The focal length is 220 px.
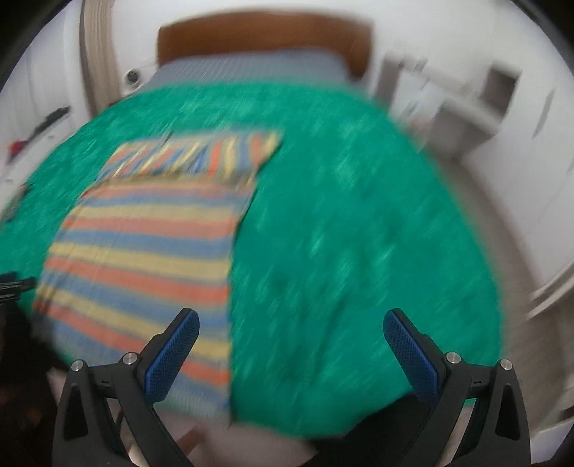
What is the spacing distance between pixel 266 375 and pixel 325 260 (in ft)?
0.462

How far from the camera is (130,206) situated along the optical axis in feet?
0.881

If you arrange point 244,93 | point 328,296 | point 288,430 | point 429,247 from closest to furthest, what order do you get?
point 288,430 → point 328,296 → point 429,247 → point 244,93

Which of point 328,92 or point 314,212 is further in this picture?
point 328,92

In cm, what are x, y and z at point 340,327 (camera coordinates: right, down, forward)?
(4.9, 7.9, 20.6)

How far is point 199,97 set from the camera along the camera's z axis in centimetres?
67.0

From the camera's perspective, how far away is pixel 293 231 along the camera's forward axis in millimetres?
273

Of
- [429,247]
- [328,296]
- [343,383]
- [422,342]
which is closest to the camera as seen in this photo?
[422,342]

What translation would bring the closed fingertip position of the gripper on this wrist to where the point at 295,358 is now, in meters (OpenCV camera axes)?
(0.003, 0.065, 0.057)

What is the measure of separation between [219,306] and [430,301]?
0.236 metres

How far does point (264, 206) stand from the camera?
0.969 ft

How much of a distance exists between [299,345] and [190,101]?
86.9 cm

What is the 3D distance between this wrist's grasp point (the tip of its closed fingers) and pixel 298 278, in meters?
0.106

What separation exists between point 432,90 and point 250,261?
1.696 meters

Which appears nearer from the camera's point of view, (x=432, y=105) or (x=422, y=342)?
(x=422, y=342)

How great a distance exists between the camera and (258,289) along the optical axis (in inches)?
8.79

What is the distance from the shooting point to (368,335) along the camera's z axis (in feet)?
0.659

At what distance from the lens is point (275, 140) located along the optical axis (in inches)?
16.19

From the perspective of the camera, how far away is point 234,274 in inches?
9.02

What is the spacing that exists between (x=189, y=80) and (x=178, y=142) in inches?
40.78

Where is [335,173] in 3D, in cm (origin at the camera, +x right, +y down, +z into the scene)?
(7.6, -12.8, 36.1)

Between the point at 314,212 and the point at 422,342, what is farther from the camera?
the point at 314,212

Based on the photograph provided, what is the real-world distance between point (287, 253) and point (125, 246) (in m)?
0.214

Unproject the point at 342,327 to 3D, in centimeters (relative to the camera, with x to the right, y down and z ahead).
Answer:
(5.2, 8.0, 20.6)

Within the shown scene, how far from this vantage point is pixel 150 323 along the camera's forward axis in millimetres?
181

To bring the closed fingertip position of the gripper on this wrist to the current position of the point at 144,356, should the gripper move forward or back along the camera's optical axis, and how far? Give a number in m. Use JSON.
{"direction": "back", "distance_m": 0.068}

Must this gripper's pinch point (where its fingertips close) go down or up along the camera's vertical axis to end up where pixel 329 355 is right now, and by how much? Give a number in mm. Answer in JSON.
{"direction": "down", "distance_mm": 65}
